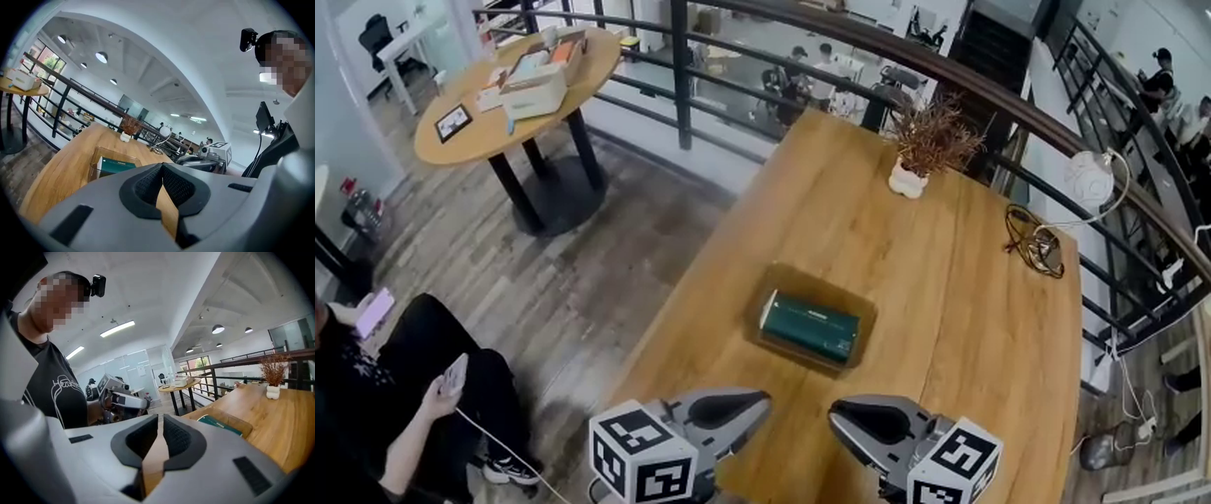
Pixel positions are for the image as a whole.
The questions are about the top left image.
Question: Need depth of the spot at column 109, row 100 from the camera. Measure in m. No need to be exact. Just the number.
Answer: 5.4

Question: Need depth of the spot at column 188, row 66 from the camera. Measure in m. No need to be exact. Just the number.
Answer: 1.3

Question: Need depth of the spot at column 209, row 132 from the camera. Measure in m. No need to be exact. Just the number.
Answer: 5.0

Question: Need depth of the spot at column 95, row 137 from the camera. Measure in m. No need to be exact. Just the number.
Answer: 0.5

Question: Need depth of the spot at column 118, row 103 from the camera. Measure in m. No need to be exact. Just the number.
Answer: 5.9

Question: Need depth of the spot at column 167, row 108 from the camera. Measure in m. No need to be exact. Just the number.
Answer: 7.0

Question: In the actual world, the spot at column 95, row 137 is how far from the spot at column 188, row 66? Measure in m. No need to be exact. Just the number.
Answer: 2.0

Question: So how far is the spot at column 209, row 132 from the spot at column 118, row 103? Measure in m. No need to be exact. Just the number.
Answer: 7.8

